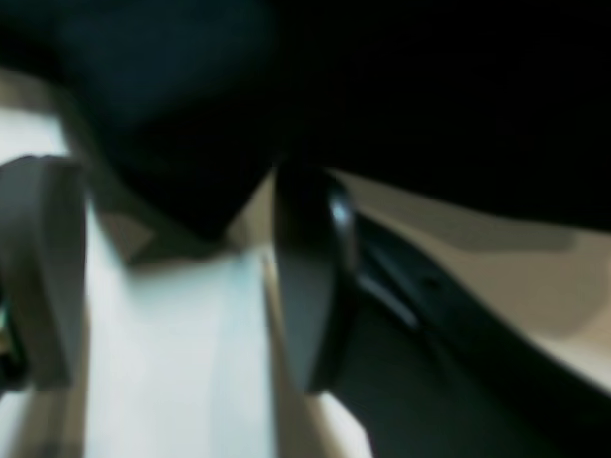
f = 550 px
Range to the spot at pixel x=368, y=267?
A: 15.4 cm
B: 8.3 cm
C: 28.4 cm
B: 8.3 cm
Distance, the spot at pixel x=118, y=244 to the spot at pixel x=280, y=453?
A: 5.8 cm
B: 12.8 cm
C: 2.7 cm
A: 5.8 cm
What is the distance between the camera and the spot at pixel x=118, y=244?
A: 6.1 cm
B: 12.4 cm
B: 12.4 cm
